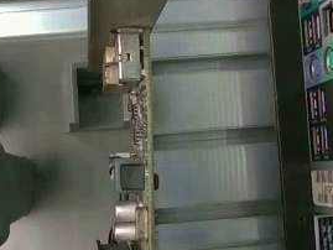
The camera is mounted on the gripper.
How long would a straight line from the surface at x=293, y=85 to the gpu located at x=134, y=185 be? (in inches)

Just about 5 inches.

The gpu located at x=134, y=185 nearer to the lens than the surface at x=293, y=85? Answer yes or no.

yes

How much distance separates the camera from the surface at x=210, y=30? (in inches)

Depth: 11 inches.

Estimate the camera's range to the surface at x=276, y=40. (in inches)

Maybe 10 inches.

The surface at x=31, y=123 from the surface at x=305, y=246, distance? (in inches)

roughly 6 inches

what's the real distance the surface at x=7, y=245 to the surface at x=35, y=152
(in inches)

About 2 inches apart.

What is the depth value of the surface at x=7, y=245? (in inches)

Somewhere near 10 inches.

